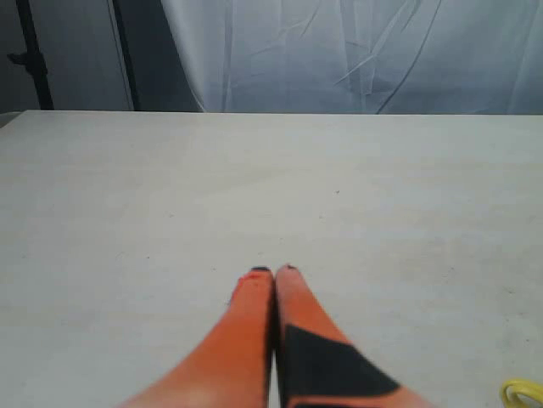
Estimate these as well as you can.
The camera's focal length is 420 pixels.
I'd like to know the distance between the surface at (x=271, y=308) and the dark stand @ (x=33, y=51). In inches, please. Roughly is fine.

Approximately 33in

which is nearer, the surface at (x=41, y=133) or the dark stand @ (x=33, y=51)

The surface at (x=41, y=133)

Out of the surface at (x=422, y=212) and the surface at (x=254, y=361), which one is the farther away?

The surface at (x=422, y=212)

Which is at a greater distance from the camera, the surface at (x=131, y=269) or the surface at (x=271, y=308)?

The surface at (x=131, y=269)

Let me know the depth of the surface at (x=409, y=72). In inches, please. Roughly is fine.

Approximately 29in

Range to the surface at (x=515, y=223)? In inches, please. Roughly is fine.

Approximately 18in

